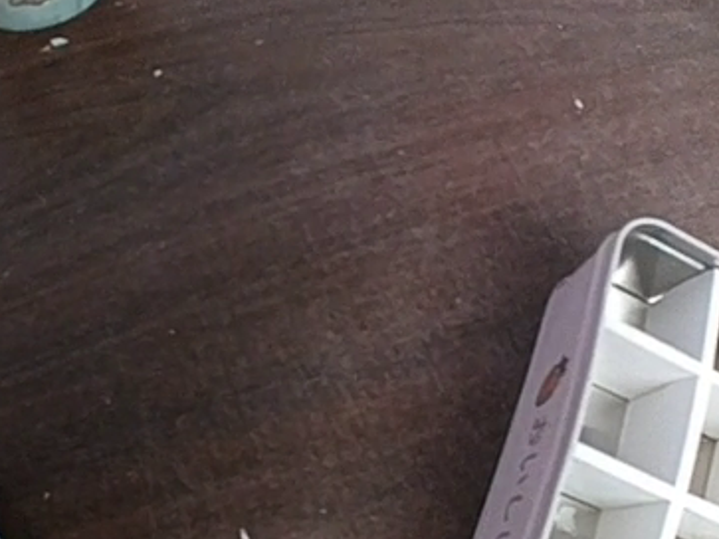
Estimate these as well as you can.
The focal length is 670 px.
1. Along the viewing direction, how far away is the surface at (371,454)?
23.0 cm
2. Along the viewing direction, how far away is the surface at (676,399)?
21.5 cm
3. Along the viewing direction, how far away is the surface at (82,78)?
27.7 cm
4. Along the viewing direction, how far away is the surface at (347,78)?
29.8 cm
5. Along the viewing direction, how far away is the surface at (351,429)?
23.2 cm
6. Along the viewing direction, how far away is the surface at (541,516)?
17.7 cm
